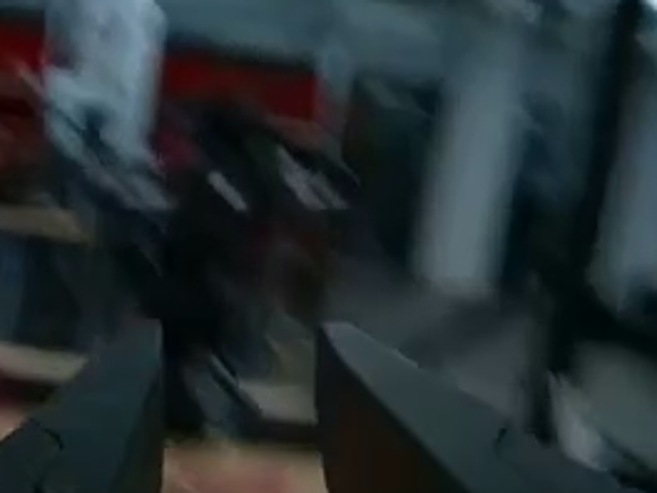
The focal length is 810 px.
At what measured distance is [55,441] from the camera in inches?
2.63

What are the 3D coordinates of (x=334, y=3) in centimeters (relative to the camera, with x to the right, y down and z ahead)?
(2.0, -132.2, 442.5)

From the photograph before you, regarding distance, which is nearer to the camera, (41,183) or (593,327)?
(593,327)

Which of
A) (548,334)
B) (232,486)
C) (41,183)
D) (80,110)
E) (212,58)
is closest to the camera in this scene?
(232,486)

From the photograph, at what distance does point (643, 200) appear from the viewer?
453.1 cm

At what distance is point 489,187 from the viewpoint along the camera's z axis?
4.72 metres

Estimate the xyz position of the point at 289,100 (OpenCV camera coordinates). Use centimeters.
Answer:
(-21.3, -76.0, 421.5)

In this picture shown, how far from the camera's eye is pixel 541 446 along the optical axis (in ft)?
0.25

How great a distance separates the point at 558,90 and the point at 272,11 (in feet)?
5.46

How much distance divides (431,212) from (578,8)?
1339mm

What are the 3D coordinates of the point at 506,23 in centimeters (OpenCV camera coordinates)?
(95.6, -123.5, 465.3)

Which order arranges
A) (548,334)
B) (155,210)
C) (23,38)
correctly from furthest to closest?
(23,38), (548,334), (155,210)

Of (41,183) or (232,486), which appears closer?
(232,486)

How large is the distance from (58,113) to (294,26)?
2023 mm

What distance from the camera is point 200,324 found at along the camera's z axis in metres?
0.74

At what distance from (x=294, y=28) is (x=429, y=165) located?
1.06 metres

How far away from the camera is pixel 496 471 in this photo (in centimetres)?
7.1

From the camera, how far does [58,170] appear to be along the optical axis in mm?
2830

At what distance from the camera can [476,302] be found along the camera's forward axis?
15.571 ft

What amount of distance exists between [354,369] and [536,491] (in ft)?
0.10

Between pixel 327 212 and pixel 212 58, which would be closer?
pixel 327 212

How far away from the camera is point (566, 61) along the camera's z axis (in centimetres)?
474.3
